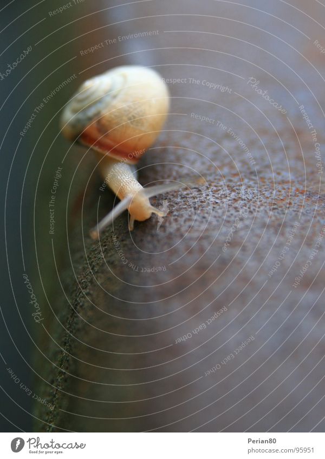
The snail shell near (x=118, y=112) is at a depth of 8.3 centimeters.
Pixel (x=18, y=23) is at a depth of 10.8 centimeters.
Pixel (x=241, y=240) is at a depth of 7.1 centimeters.
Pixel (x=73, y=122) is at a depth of 8.7 centimeters.
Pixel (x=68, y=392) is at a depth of 7.3 centimeters.
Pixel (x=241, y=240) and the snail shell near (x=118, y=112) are 2.5 centimeters apart.
